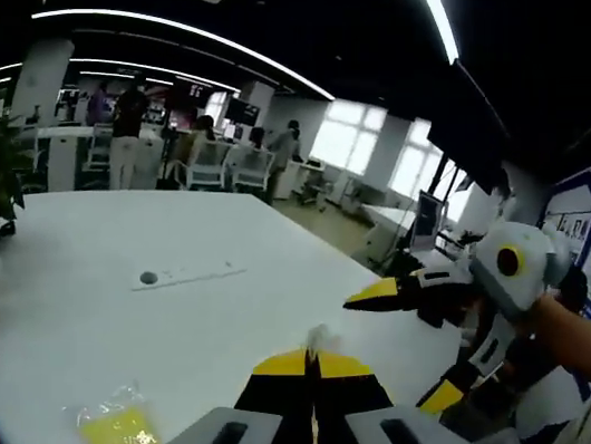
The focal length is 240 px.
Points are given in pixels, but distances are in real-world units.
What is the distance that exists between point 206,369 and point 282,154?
3615mm

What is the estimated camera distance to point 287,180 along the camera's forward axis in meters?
4.389

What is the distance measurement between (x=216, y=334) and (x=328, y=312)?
0.890ft

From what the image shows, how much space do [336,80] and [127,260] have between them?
192.01 inches

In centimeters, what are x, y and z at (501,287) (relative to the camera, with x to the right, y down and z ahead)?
(16.4, 4.9, 13.1)

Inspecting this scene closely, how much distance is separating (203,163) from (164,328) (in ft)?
8.077

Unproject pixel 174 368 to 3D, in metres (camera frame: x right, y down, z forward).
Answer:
(-0.184, 0.210, 0.267)

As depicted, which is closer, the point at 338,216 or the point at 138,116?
the point at 138,116

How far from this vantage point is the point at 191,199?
0.945 meters

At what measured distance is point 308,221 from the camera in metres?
3.855

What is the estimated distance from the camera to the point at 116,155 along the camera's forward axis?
1983 millimetres

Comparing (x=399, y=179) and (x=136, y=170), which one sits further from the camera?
(x=399, y=179)

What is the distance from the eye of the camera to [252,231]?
2.726 feet

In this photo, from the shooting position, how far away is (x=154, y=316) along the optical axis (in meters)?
0.342

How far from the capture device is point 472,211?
3585 mm

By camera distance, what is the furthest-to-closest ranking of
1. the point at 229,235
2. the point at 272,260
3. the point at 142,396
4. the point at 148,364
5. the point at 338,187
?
the point at 338,187, the point at 229,235, the point at 272,260, the point at 148,364, the point at 142,396

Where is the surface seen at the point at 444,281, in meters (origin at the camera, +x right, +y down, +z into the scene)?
(0.130, 0.050, 0.172)

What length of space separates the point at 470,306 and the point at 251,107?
3.928 m

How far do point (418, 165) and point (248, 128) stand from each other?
346.7 centimetres

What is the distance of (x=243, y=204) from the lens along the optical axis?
109.0 centimetres

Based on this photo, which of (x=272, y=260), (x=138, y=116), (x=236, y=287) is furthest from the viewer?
(x=138, y=116)

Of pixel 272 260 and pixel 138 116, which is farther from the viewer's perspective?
pixel 138 116

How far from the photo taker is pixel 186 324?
14.14 inches
